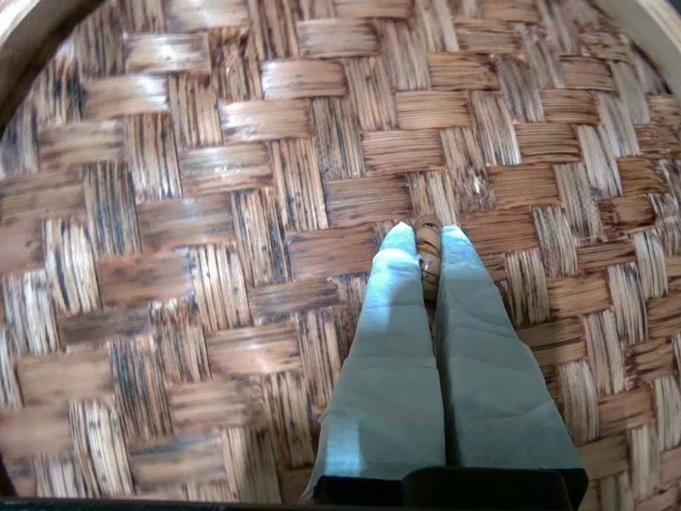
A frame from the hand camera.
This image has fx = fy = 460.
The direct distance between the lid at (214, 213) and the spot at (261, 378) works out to 2.0in.
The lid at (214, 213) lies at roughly 5.5in from the camera.
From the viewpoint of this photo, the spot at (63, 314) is 5.4in away.
